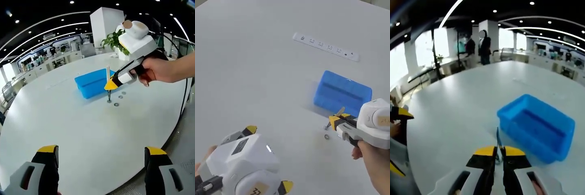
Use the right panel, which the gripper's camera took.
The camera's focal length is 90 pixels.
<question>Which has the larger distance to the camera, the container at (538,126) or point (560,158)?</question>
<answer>In terms of distance to the camera, between the container at (538,126) and point (560,158) the larger belongs to the container at (538,126).</answer>
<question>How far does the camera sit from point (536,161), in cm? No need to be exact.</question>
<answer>From where the picture was taken, point (536,161) is about 12 cm away.</answer>
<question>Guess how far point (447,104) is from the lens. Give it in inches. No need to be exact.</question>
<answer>From where the picture was taken, point (447,104) is about 13 in away.</answer>
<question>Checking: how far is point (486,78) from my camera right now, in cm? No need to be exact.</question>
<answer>The z-distance from the camera to point (486,78) is 51 cm.</answer>
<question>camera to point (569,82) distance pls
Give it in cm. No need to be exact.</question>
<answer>In this image, the depth of point (569,82) is roughly 46 cm.</answer>
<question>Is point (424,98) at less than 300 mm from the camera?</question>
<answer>no</answer>
